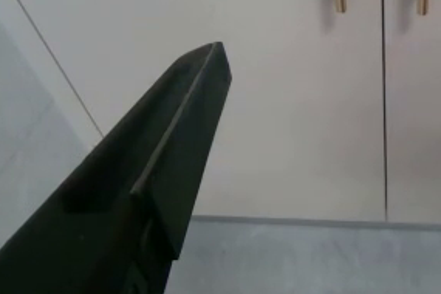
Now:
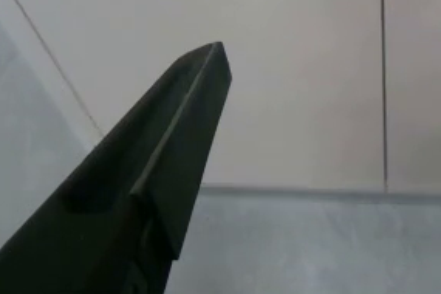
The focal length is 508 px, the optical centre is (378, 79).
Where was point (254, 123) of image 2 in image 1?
[265, 164]
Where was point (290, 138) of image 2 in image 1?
[298, 177]
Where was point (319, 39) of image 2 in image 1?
[326, 95]
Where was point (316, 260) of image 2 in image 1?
[321, 285]
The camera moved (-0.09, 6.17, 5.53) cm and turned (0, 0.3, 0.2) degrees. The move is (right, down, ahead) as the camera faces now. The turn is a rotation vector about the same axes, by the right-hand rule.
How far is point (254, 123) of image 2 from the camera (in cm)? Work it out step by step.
In image 1: (265, 164)
Lens distortion: small
Corrected for the turn = (265, 164) rotated by (0, -0.3, -0.2) degrees = (263, 164)
Shift in y = 164 - 123 = 41 px
Pixels from centre = 164 - 79 = 85 px
Depth = (focal length * move down - pixels from centre * move ahead) / shift = (508 * 6.17 - 85 * 5.53) / 41 = (3134.36 - 470.05) / 41 = 2664.31 / 41 = 65.0 cm
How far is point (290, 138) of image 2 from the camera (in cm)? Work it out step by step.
In image 1: (298, 177)
Lens distortion: small
Corrected for the turn = (298, 177) rotated by (0, -0.3, -0.2) degrees = (296, 177)
Shift in y = 177 - 138 = 39 px
Pixels from centre = 177 - 79 = 98 px
Depth = (focal length * move down - pixels from centre * move ahead) / shift = (508 * 6.17 - 98 * 5.53) / 39 = (3134.36 - 541.94) / 39 = 2592.42 / 39 = 66.5 cm
